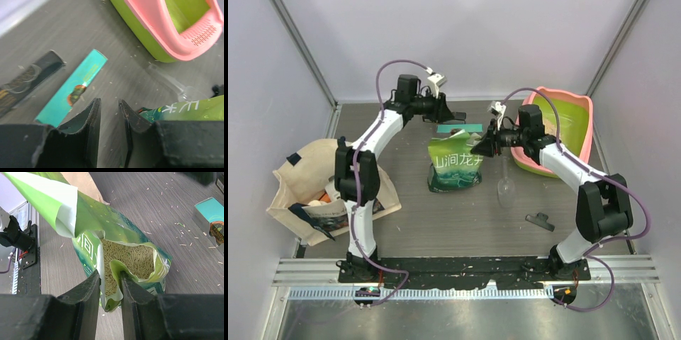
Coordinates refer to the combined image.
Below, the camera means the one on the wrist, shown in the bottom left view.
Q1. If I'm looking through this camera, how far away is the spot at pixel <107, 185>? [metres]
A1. 0.514 m, roughly.

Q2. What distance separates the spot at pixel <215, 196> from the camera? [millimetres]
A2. 339 mm or so.

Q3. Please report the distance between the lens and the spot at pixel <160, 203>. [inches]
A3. That's 15.4 in.

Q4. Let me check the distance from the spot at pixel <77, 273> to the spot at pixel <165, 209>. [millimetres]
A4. Estimated: 310 mm.

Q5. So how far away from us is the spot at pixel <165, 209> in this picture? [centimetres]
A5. That's 37.9 cm.

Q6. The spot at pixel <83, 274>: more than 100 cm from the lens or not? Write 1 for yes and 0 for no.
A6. 0

